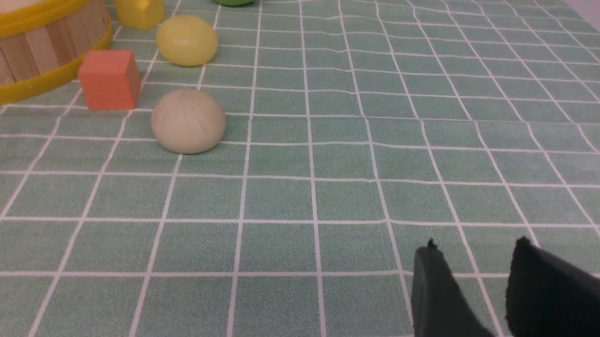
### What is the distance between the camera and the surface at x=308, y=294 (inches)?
Around 9.3 in

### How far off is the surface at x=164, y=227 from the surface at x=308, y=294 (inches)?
Around 4.0 in

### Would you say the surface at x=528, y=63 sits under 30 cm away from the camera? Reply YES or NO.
NO

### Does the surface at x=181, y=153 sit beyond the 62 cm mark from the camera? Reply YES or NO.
NO

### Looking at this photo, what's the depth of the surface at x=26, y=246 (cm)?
Around 25.0 cm

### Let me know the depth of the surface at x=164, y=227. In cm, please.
Around 26.5 cm

